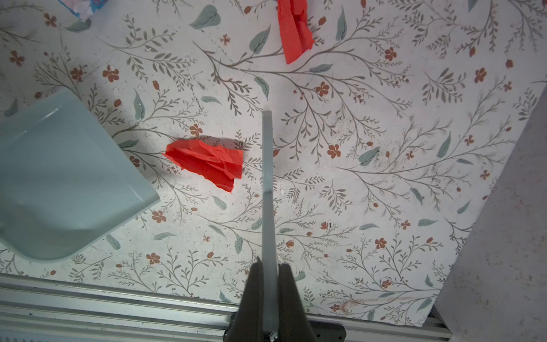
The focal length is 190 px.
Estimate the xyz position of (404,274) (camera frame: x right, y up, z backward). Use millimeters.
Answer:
(221, -167, -317)

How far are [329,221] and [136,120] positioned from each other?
11.14 inches

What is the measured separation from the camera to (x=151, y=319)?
0.303 meters

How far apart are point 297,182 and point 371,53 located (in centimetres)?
17.4

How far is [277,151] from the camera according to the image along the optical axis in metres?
0.250

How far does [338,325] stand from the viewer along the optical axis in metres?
0.345

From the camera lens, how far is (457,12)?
0.227m

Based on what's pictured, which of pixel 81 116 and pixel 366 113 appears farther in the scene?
pixel 366 113

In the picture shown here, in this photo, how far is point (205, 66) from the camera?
0.220m

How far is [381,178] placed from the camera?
27.2cm

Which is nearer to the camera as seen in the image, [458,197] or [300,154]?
[300,154]

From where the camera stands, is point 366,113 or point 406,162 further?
point 406,162

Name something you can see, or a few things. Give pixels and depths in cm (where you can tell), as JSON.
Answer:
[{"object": "table", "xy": [385, 148], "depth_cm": 26.1}, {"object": "brush", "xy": [267, 177]}]

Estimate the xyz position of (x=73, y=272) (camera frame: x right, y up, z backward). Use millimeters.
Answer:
(-280, -140, -270)

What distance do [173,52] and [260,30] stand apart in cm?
10.1

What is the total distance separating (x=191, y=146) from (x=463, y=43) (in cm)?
35.8

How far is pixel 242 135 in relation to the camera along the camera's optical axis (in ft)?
0.793

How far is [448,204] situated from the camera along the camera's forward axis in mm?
291
